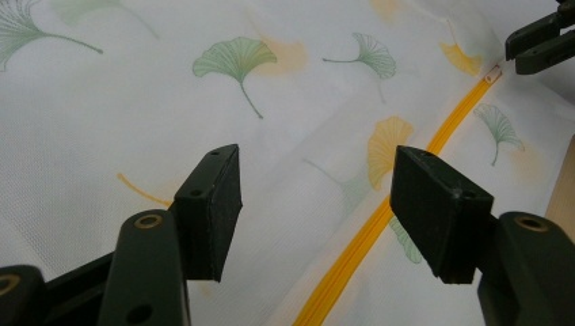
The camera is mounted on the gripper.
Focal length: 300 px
Operator: zipper visible? (Y/N)
Robot: Y.
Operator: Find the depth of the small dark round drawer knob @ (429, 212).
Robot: I'd need a view that shows the small dark round drawer knob, and this one doesn't.
